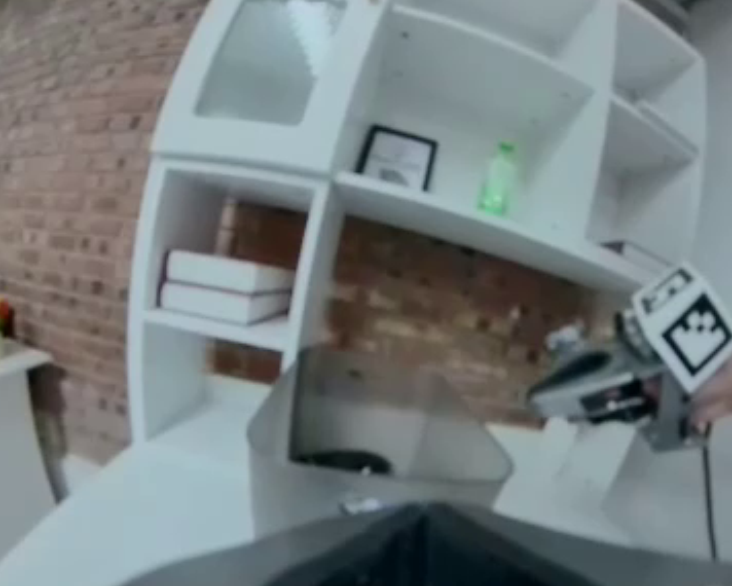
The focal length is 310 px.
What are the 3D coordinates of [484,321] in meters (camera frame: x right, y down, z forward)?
(0.307, 0.070, 0.765)

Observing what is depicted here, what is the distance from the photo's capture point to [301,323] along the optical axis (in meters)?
0.476

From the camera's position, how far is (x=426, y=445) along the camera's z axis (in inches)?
19.20

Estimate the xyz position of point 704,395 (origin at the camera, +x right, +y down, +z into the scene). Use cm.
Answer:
(27.1, 7.1, 15.1)

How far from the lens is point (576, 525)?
41.8 centimetres

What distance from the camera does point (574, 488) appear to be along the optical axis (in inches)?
21.74

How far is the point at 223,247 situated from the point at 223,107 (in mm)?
390

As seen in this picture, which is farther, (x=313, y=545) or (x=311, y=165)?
(x=311, y=165)

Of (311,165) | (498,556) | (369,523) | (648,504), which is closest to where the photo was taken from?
(498,556)

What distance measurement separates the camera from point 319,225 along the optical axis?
46.4 centimetres

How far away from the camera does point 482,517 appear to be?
7.8 centimetres

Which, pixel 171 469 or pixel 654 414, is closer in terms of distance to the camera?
pixel 654 414

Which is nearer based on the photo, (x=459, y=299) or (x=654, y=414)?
(x=654, y=414)

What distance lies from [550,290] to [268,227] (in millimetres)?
751

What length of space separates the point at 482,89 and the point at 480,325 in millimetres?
557

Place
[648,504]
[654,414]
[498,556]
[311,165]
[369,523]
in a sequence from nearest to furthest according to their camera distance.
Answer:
[498,556]
[369,523]
[654,414]
[311,165]
[648,504]

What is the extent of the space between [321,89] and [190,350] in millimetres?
556

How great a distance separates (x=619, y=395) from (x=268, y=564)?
0.271m

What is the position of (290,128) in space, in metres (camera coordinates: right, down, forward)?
(-0.111, -0.237, 0.439)

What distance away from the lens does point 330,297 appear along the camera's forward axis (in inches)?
30.42

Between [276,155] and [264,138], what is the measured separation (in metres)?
0.033

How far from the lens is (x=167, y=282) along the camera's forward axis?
514 millimetres

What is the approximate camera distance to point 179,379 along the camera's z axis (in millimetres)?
605
